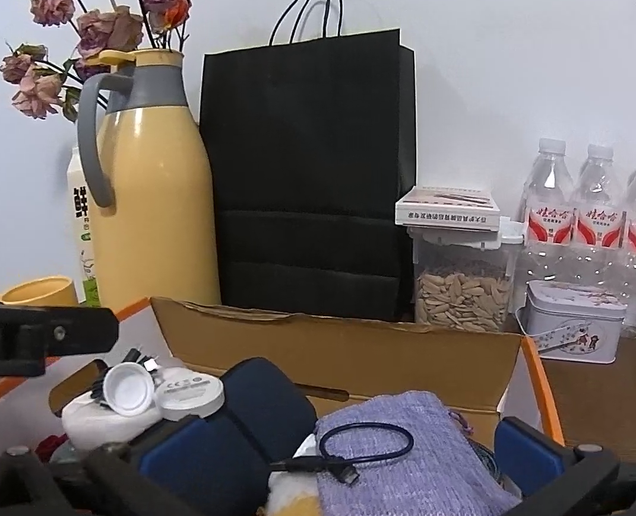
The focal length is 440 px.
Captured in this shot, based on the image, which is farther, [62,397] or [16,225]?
[16,225]

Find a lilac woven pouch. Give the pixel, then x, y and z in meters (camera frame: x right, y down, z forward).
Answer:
[400,469], at (0.037, 0.095, 0.181)

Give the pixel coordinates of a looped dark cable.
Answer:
[364, 445]

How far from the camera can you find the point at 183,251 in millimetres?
422

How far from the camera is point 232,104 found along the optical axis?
50.1 cm

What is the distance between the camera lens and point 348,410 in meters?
0.269

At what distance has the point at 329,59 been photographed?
44.1 cm

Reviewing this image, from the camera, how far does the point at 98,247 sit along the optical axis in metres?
0.412

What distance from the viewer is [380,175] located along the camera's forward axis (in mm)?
441

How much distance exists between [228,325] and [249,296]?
16.8 cm

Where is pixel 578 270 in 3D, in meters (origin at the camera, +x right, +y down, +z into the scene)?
(0.298, 0.007, 0.446)

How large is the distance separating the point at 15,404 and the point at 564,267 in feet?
1.772

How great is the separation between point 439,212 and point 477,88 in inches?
8.49

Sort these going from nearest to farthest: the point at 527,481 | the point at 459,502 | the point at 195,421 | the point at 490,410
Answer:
the point at 527,481 → the point at 195,421 → the point at 459,502 → the point at 490,410

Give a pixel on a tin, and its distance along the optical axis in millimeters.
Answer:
(572,321), 382 millimeters

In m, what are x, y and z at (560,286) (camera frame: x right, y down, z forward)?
(0.264, 0.025, 0.431)

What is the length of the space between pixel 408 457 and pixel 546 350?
0.911 feet

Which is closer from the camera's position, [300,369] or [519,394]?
[519,394]

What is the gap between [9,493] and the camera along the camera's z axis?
0.201ft

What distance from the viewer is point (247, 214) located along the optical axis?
1.692 feet

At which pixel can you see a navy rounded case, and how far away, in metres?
(258, 410), 0.249 metres
